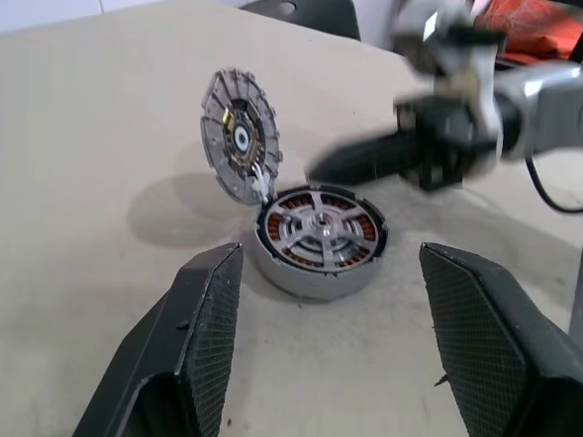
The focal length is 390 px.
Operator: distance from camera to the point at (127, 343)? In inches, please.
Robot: I'd say 2.6 inches.
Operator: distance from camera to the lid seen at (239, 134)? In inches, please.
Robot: I'd say 9.3 inches.
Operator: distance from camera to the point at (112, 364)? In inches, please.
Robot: I'd say 2.5 inches.
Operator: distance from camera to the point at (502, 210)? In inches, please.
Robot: I'd say 12.7 inches.
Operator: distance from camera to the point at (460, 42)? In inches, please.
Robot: I'd say 8.8 inches.
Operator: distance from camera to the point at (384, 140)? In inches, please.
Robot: I'd say 10.2 inches.
